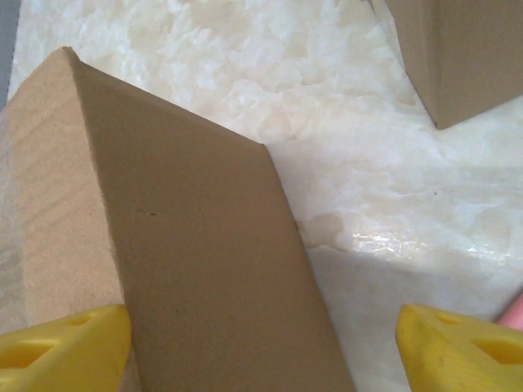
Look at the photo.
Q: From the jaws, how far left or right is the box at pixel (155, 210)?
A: left: 4.1 centimeters
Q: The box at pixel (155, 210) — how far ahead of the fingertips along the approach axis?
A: ~4.0 centimeters
